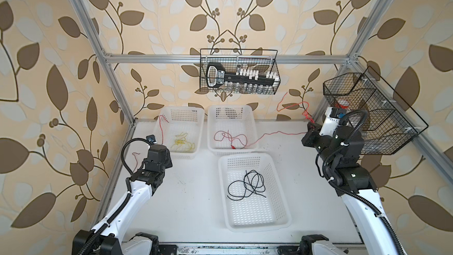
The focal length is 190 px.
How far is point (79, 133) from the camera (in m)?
0.784
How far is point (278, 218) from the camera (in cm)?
81.0
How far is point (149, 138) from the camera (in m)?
0.719
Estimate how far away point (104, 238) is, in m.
0.420
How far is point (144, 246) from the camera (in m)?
0.608
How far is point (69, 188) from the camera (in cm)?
73.8
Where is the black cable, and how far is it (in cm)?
(252, 183), 93.3 cm
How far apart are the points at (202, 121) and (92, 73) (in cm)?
57.6
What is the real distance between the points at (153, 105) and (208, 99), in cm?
33.9
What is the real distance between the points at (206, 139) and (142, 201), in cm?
52.0
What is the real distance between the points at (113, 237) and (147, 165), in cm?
25.6
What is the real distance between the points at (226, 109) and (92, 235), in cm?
91.8
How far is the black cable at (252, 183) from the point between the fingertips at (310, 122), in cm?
40.1
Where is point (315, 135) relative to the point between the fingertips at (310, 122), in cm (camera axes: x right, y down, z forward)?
-3.2, 5.0, -8.8
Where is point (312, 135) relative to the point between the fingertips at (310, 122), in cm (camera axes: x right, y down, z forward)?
-4.0, 4.9, -8.8
